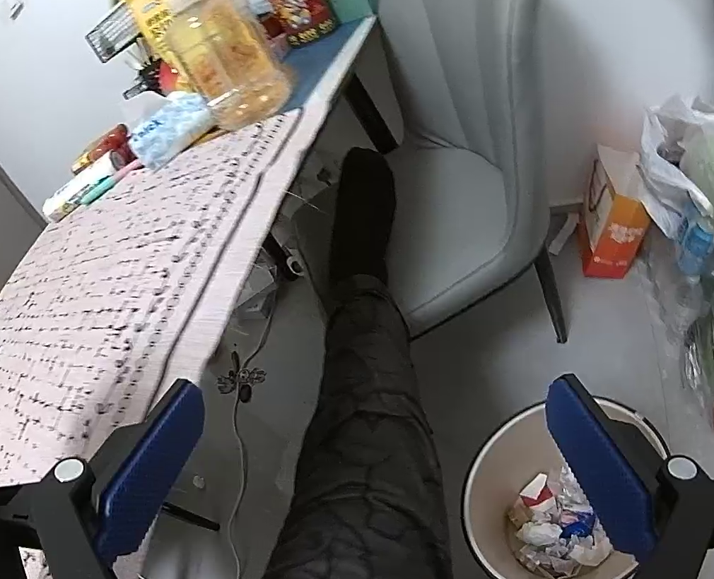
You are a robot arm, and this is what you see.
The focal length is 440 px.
<question>Determine the additional camera distance of the surface at [271, 354] over the surface at [285, 431]. Give it in inches. Digits only.</question>
<answer>7.5</answer>
<question>Given the surface at [534, 330] and the surface at [390, 64], return the one farther from the camera.</question>
<answer>surface at [534, 330]</answer>
<question>What's the distance to the surface at [222, 426] from the camera position, in inches? Digits only.</question>
<answer>48.8</answer>
<question>Depth check: which is nearer the camera, the surface at [210, 98] or the surface at [119, 99]?</question>
<answer>surface at [210, 98]</answer>
